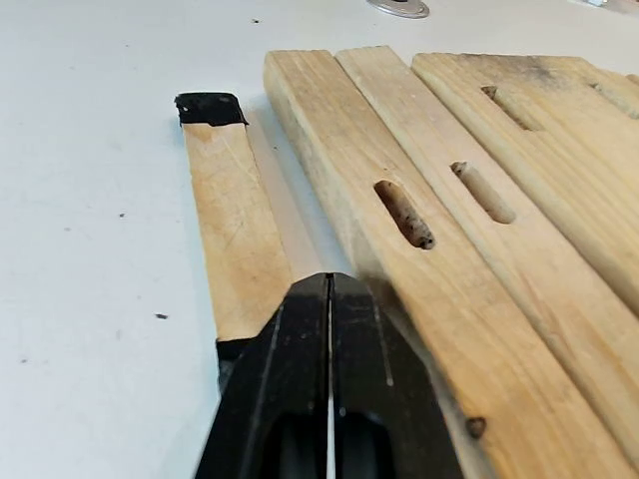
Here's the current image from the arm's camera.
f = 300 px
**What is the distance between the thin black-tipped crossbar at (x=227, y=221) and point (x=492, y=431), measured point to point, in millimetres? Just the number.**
95

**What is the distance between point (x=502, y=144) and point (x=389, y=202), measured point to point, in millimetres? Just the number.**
57

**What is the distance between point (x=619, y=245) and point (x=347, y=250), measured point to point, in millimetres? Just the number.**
91

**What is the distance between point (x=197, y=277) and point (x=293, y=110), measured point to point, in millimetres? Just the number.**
79

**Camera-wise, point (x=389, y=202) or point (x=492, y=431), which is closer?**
point (x=492, y=431)

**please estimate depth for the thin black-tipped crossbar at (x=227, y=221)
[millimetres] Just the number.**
103

